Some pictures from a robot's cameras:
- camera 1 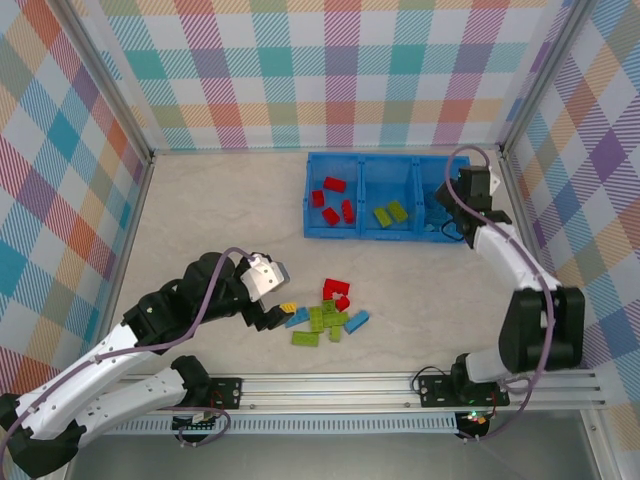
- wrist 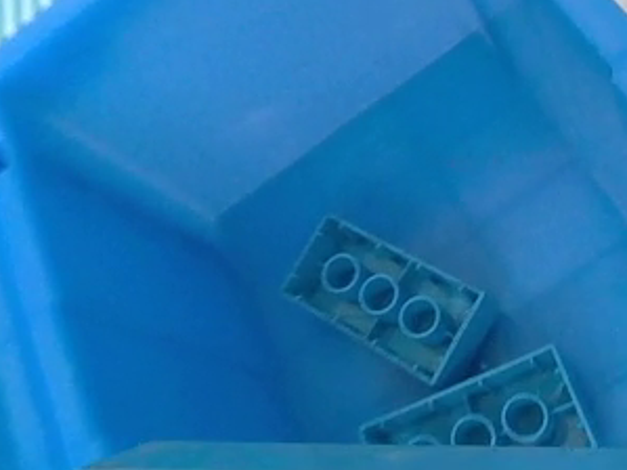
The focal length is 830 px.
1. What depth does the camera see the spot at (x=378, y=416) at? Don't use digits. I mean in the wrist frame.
twenty-seven centimetres
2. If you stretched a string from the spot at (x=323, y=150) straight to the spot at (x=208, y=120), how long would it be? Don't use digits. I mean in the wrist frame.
five centimetres
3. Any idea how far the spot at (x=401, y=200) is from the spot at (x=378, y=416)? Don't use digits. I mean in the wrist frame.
eight centimetres
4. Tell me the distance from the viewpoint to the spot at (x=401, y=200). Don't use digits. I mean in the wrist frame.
twenty-nine centimetres
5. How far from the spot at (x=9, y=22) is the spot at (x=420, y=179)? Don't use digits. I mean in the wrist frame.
twenty-five centimetres
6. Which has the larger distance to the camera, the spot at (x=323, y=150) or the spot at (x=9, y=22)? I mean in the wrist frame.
the spot at (x=9, y=22)
